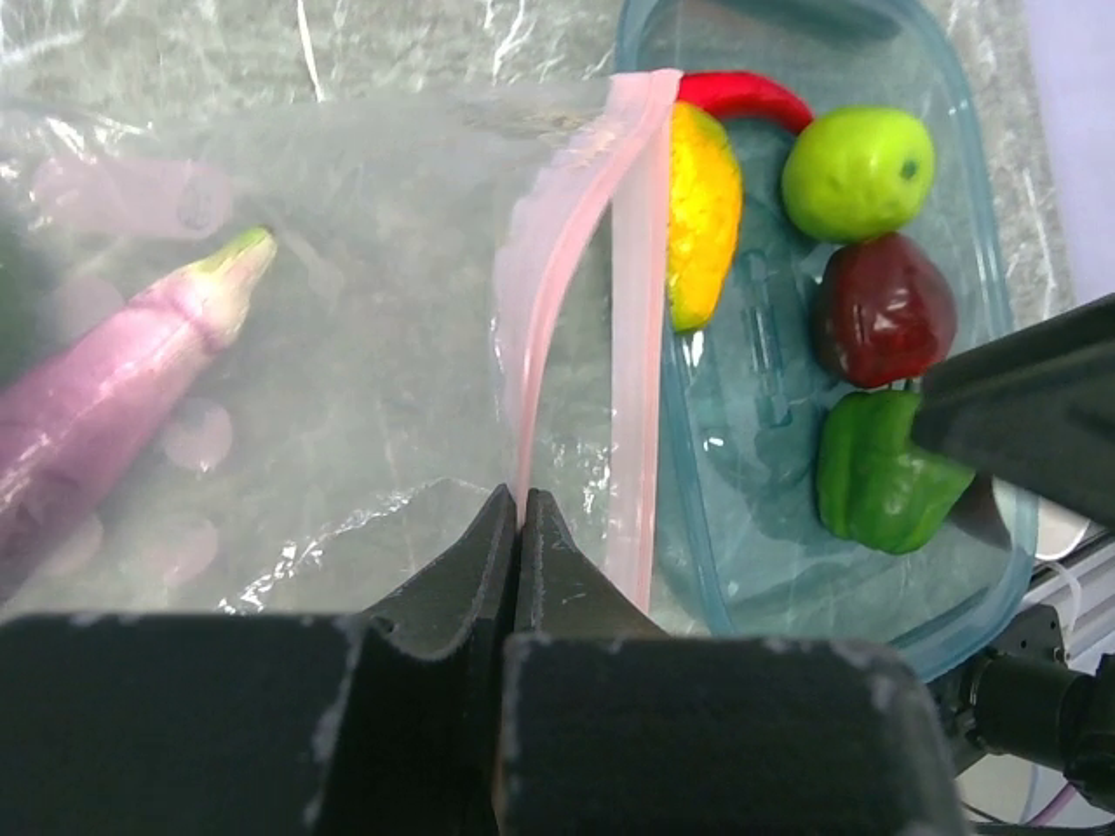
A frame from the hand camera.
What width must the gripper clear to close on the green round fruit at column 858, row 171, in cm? 8.1 cm
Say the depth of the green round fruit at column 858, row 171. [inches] 14.2 in
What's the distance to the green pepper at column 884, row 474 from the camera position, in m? 0.367 m
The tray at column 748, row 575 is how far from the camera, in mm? 388 mm
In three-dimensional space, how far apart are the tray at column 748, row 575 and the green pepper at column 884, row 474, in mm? 92 mm
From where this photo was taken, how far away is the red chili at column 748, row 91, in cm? 37.9 cm
